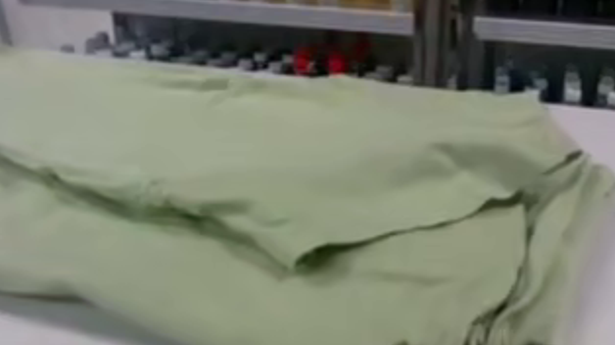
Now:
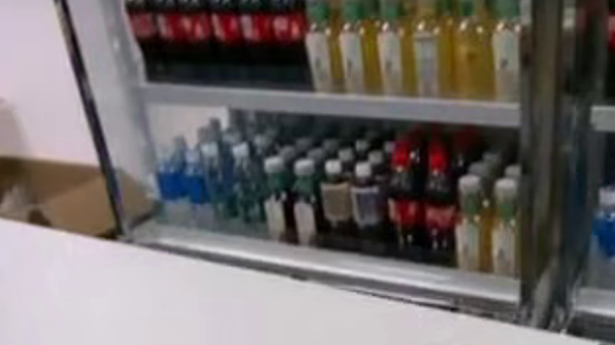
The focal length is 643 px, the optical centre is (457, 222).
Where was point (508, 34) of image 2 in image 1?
out of view
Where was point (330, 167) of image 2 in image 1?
[232, 69]
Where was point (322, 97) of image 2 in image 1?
[224, 2]
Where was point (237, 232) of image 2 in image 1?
hidden
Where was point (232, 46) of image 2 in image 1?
out of view
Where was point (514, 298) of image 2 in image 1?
hidden
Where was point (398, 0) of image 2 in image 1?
out of view
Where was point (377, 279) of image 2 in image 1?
hidden
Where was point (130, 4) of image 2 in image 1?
out of view
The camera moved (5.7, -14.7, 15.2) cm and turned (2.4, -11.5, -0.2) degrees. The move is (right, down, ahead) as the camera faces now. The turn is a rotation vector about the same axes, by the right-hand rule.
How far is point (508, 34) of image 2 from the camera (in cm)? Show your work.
In image 1: out of view, so can't triangulate
Estimated depth ≈ 105.5 cm
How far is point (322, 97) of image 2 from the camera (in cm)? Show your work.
In image 1: (224, 2)
Lens distortion: small
Corrected for the turn = (224, 2) rotated by (-2.4, 11.5, 0.2) degrees = (365, 41)
Disparity in y = 41 - 97 = -56 px
Pixels from centre = 41 - 222 = -181 px
Depth = (focal length · move down - pixels from centre · move ahead) / disparity = (643 · (-14.7) - (-181) · 15.2) / (-56) = (-9452.1 - (-2751.2)) / (-56) = -6700.9 / (-56) = 119.7 cm
